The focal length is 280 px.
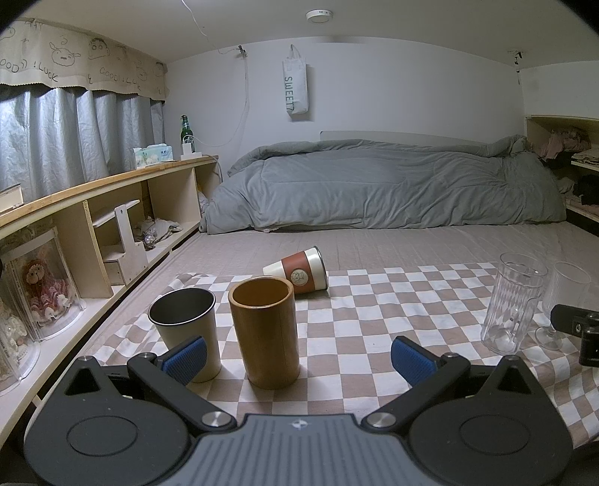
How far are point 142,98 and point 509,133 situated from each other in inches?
82.31

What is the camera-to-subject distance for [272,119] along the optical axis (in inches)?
51.24

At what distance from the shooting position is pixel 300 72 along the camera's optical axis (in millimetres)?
1107

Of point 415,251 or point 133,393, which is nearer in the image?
point 133,393

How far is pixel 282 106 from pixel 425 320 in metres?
1.308

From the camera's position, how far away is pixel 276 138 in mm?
1345

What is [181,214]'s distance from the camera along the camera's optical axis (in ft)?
3.851

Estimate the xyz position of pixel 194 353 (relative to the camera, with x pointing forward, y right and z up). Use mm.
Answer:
(123, -50, -39)

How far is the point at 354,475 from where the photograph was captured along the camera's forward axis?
0.042 m

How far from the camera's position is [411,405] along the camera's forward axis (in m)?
0.066

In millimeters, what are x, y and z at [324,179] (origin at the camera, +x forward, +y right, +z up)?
(1112, 102, 382)

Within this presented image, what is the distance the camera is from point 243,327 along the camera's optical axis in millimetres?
277

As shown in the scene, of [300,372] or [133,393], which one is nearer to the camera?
[133,393]

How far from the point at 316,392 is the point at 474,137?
1.670m

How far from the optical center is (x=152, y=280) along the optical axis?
2.326ft

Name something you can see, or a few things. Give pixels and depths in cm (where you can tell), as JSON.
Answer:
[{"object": "brown wooden cup", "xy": [264, 331], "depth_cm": 27.5}, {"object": "checkered cloth", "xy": [356, 310], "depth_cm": 44.9}, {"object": "brown sleeve", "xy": [298, 270], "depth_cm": 47.8}, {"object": "steel-rimmed cup", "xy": [187, 329]}]

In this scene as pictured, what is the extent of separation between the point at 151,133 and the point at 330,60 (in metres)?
1.011

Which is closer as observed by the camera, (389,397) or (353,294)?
(389,397)
